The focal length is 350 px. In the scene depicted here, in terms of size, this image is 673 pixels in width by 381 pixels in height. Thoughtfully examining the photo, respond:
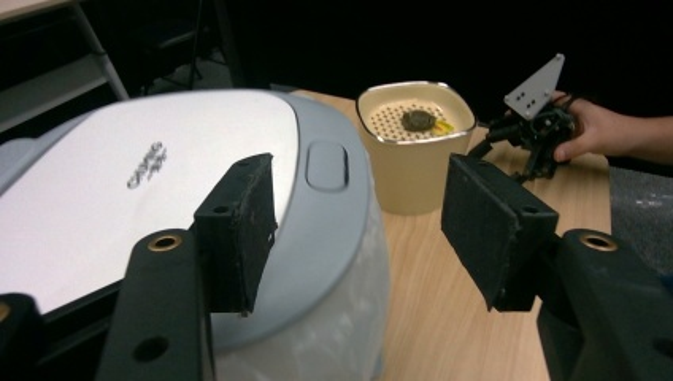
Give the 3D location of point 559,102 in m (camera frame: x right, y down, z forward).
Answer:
(0.287, -0.114, 0.441)

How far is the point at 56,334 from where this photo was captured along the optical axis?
0.065 m

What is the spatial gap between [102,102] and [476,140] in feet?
7.559

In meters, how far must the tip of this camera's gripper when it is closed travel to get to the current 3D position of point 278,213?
0.057

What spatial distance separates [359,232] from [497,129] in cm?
44.8

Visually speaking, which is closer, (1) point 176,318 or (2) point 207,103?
(1) point 176,318

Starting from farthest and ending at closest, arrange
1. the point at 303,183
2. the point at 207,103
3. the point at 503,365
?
the point at 503,365 > the point at 207,103 > the point at 303,183

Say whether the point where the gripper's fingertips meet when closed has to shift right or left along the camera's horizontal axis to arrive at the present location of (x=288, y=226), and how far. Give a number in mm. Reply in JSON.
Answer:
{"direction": "left", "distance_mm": 31}

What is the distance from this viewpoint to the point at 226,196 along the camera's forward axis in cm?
8.4

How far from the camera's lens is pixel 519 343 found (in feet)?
1.139

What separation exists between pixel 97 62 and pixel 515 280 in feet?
7.535

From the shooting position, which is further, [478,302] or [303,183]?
[478,302]

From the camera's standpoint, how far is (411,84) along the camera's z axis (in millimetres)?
491

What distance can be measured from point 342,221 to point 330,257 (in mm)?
19

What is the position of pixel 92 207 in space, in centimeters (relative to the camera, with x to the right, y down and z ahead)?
(-11.6, 0.8, 16.3)

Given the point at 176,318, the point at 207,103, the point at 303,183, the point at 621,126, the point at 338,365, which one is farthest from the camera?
the point at 621,126

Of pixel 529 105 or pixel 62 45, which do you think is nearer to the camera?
pixel 529 105

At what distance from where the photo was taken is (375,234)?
0.175 m

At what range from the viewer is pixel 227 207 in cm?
7.9

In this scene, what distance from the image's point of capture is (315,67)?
4.226 feet

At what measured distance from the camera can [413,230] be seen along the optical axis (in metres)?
0.460

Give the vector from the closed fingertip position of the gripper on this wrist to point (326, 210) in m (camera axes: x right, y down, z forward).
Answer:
(-0.015, 0.007, 0.045)

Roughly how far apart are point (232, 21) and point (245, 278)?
153.5 centimetres

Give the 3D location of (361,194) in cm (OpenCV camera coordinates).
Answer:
(1.2, 0.2, 16.7)

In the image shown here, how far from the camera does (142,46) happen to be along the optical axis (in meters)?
1.803

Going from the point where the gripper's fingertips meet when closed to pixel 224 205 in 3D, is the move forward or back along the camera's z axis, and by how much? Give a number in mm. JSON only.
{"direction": "back", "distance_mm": 32}

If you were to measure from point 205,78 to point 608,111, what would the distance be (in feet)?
7.514
